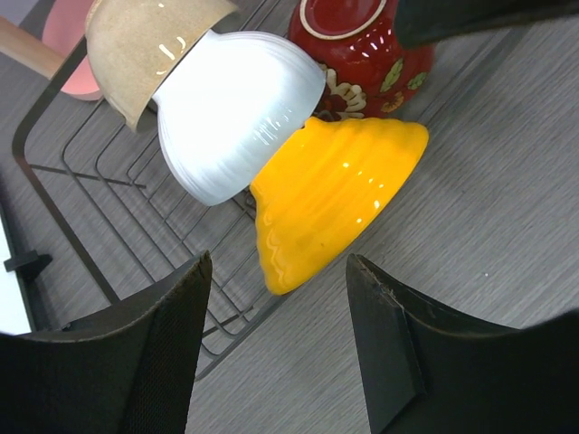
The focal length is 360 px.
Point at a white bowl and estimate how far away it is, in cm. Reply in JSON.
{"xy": [240, 113], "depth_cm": 18.2}
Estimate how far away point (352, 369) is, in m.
0.270
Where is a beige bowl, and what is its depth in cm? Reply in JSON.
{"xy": [149, 41], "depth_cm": 20.1}
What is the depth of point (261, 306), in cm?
30.4
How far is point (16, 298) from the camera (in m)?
0.358
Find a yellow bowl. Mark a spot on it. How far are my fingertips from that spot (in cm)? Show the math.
Where the fingertips would meet: pixel (282, 262), depth ≈ 14.9 cm
Yellow bowl: pixel (335, 194), depth ≈ 16.7 cm
Forward = object depth - fingertip depth = 16.7 - 14.9 = 1.8 cm
Right of the fingertips ≈ 2.4 cm
Down from the fingertips ≈ -3.0 cm
Distance = sqrt(forward^2 + right^2 + down^2) = sqrt(1.8^2 + 2.4^2 + (-3.0)^2) = 4.2 cm
